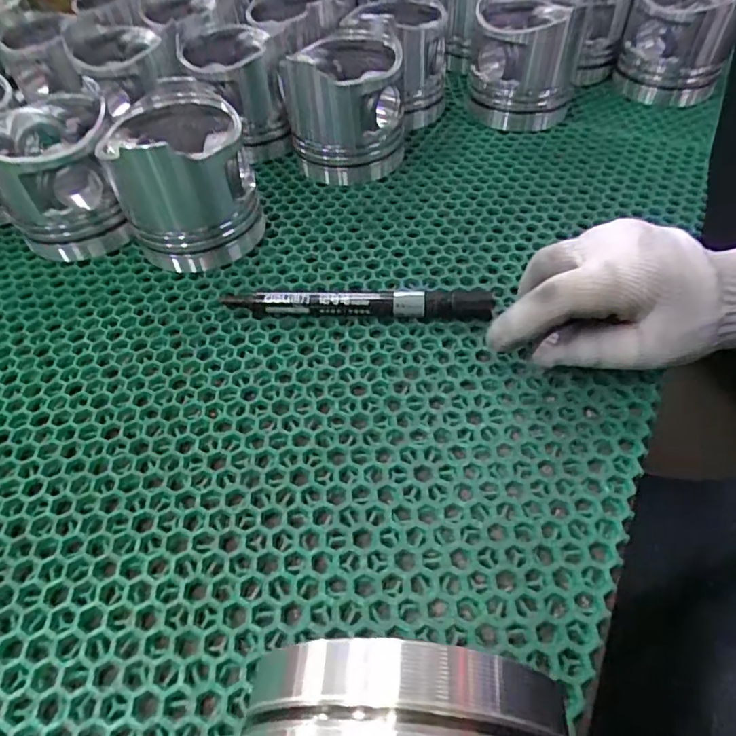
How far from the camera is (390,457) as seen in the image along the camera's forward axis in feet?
0.854

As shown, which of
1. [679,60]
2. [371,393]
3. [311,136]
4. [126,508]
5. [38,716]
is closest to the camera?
[38,716]

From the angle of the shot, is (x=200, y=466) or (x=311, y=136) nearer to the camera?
(x=200, y=466)

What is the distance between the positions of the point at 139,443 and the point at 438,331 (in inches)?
7.03

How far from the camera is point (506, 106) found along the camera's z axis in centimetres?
43.7

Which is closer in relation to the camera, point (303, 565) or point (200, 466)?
point (303, 565)

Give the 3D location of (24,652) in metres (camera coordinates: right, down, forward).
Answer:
(-0.139, 0.115, 0.210)

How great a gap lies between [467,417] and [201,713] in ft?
0.573

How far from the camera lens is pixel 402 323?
12.38 inches

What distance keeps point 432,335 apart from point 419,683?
0.211m

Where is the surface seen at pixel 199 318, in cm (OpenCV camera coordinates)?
(-10.6, -3.1, 32.5)

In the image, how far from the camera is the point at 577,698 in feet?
0.630

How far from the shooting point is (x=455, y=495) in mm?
248

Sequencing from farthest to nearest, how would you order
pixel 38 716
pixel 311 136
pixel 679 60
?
pixel 679 60 > pixel 311 136 > pixel 38 716

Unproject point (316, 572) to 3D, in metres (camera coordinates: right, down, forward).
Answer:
(-0.022, 0.088, 0.224)

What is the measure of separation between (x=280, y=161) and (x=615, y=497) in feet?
1.178

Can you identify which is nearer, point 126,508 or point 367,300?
point 126,508

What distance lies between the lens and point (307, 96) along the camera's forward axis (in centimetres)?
36.1

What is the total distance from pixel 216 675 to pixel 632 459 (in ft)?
0.683

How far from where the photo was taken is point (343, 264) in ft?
1.147

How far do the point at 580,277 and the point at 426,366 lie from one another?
3.67 inches

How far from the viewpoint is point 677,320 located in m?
0.249

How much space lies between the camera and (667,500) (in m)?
0.437
